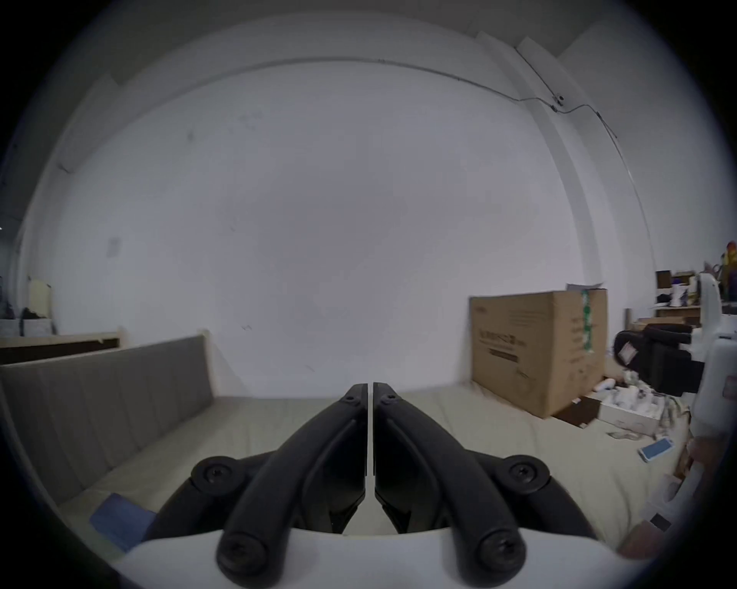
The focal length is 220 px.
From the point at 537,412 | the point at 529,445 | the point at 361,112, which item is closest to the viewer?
the point at 529,445

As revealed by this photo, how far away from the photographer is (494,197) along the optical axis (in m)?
1.294

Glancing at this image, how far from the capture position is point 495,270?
1.251m

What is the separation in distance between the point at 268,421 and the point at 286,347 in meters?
0.400

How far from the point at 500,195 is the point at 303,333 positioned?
161.4 cm

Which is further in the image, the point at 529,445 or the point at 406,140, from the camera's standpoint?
the point at 406,140

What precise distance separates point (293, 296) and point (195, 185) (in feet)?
3.465

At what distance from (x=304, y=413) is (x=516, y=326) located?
1.018m

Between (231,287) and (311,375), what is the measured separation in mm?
647

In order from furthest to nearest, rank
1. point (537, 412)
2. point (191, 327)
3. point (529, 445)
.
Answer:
point (191, 327) → point (537, 412) → point (529, 445)

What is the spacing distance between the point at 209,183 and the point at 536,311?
1.880 metres

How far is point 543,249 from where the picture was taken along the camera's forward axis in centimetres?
134.0

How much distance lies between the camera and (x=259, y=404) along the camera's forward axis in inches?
36.46

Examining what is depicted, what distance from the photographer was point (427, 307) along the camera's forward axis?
1.174 metres

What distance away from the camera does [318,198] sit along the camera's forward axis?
3.686ft

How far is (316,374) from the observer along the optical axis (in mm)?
1074

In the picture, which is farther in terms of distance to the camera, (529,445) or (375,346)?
(375,346)

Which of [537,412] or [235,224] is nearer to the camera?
[537,412]

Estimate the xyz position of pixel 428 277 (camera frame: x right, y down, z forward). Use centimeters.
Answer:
(33.4, -10.0, 118.4)

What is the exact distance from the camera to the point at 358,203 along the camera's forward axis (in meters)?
1.153

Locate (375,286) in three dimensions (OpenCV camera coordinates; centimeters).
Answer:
(3.8, -4.8, 114.1)

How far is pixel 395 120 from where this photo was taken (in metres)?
1.224

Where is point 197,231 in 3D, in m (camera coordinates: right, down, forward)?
(-1.030, -0.388, 1.015)
